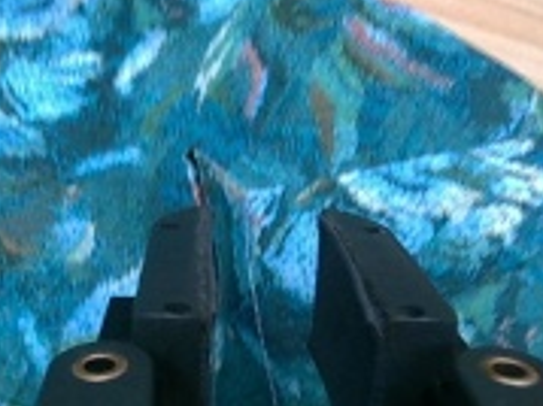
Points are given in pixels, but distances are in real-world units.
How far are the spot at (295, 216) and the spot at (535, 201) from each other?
roughly 46 mm
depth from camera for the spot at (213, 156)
About 145 mm.
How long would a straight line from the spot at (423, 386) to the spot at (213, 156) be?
Roughly 83 mm in a straight line.
